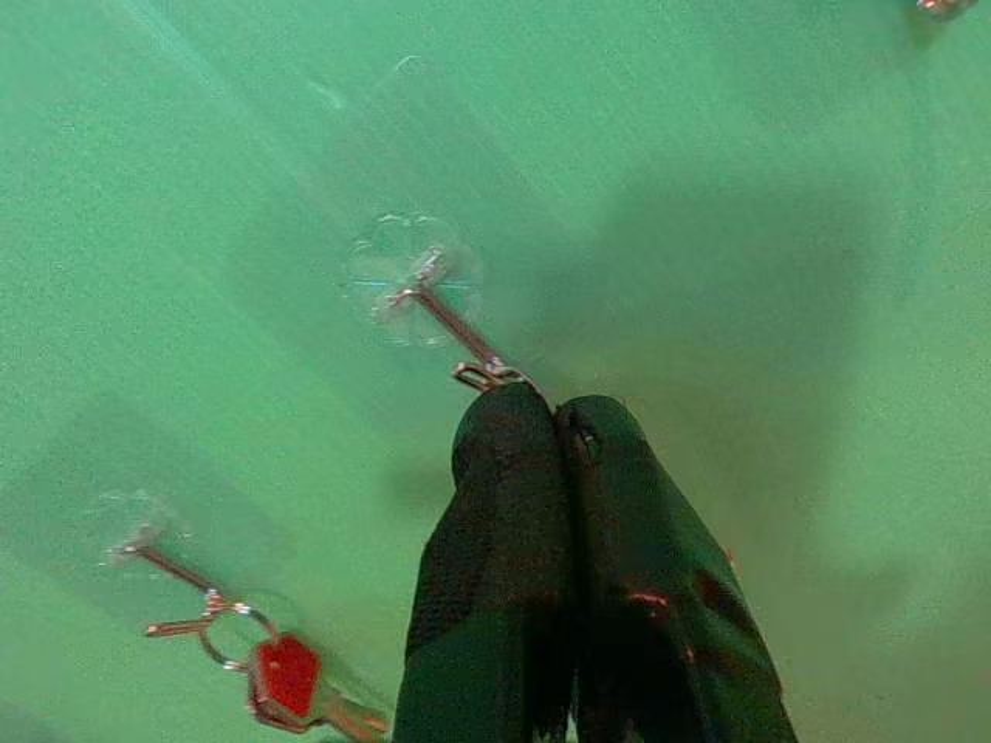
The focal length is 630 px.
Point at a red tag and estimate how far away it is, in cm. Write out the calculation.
Location: (287, 664)
Edges: (276, 702), (296, 638)
Size in pixels = √((296 - 276)² + (702 - 638)²) = 67 px
Physical size ≈ 1.5 cm
Depth = focal length × physical size / size in pixels = 630 × 1.5 / 67 = 14.1 cm
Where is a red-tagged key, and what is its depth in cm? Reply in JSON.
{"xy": [290, 697], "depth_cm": 14.9}
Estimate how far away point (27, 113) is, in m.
0.10
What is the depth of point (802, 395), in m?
0.12
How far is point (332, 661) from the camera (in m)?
0.16
